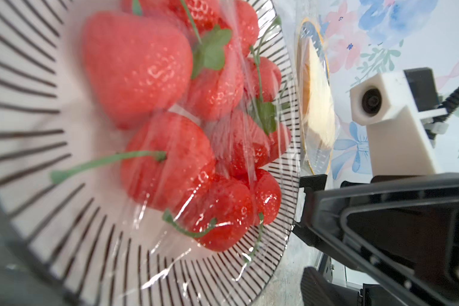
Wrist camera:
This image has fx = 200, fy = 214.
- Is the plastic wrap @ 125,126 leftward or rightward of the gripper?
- left
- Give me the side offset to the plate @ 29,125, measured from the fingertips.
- left: 6 cm
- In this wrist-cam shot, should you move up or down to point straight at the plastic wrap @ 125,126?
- up
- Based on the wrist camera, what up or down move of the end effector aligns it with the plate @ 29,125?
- up: 7 cm
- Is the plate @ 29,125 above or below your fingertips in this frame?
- above
